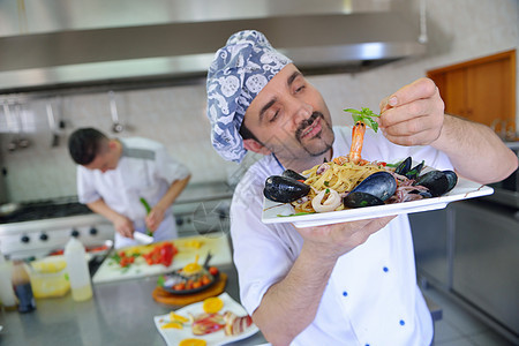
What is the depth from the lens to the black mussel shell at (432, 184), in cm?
56.2
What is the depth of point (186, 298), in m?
1.44
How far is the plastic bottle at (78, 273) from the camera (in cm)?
150.0
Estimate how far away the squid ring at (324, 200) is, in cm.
55.7
